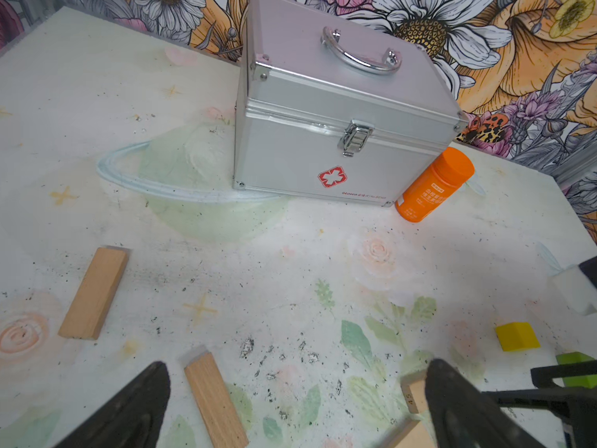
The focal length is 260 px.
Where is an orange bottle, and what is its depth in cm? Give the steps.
Position in the image: (448, 172)
Edge pixels: (422, 173), (445, 199)
Size in the image = sqrt((445 - 422)^2 + (199 - 173)^2) = 35 px
True size: about 4.7 cm
Distance = focal length * true size / size in the image = 260 * 4.7 / 35 = 34.9 cm
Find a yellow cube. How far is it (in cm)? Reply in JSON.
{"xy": [516, 336], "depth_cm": 34.4}
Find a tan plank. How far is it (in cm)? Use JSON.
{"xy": [82, 322], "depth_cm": 22.1}
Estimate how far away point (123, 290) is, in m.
0.255
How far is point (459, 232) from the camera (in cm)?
45.5
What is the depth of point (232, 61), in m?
0.538
